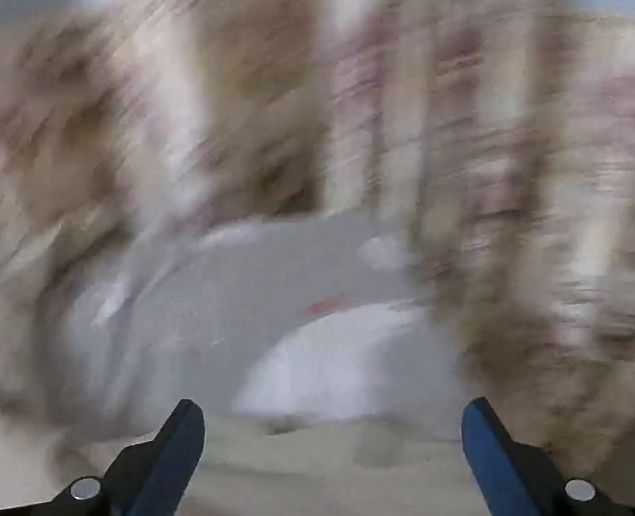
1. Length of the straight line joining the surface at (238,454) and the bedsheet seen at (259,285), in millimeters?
about 163 mm
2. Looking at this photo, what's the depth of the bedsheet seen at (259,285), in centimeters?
about 36.5 cm
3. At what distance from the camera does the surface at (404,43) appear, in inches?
about 15.6 in
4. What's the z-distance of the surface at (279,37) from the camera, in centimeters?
about 46.3 cm
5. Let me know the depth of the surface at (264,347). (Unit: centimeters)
about 30.5 cm
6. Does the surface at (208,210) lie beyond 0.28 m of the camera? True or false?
true
